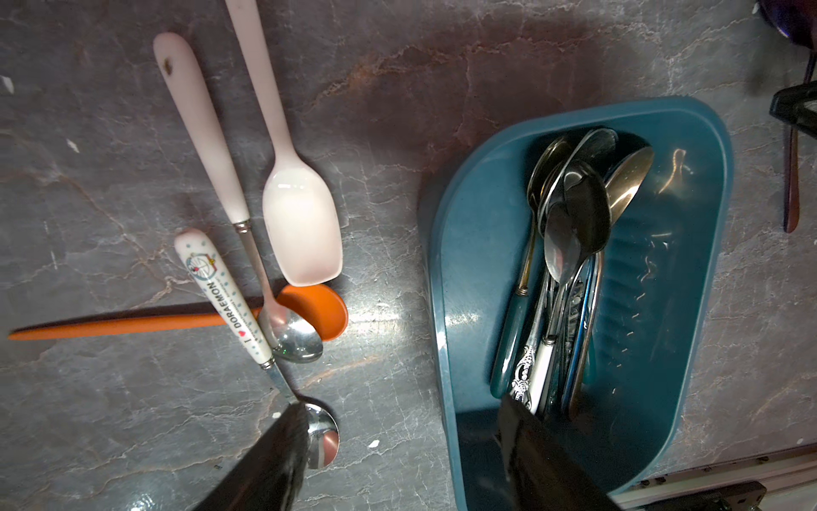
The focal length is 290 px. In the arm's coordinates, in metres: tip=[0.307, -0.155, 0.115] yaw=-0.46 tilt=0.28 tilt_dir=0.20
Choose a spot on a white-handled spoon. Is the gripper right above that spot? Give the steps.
White-handled spoon: at (290, 334)
Where the gripper would land: (370, 288)
Gap right in the picture ≈ -0.051 m
Gap up in the picture ≈ -0.017 m
Picture right, in the arm's axes = (cos(yaw), sin(yaw)) = (cos(-0.46), sin(-0.46)) = (0.896, -0.444)
Picture up, in the arm's axes = (-sin(yaw), cos(yaw)) = (0.444, 0.896)
Move = gap right × picture right + gap up × picture up = -0.051 × (0.896, -0.444) + (-0.017) × (0.444, 0.896) = (-0.053, 0.007) m
Target = tip + move = (0.307, -0.155) + (-0.053, 0.007) = (0.254, -0.148) m
Length of the move = √((-0.053)² + 0.007²) = 0.053 m
Lined up (within 0.02 m)? 0.053 ≥ 0.02, so no
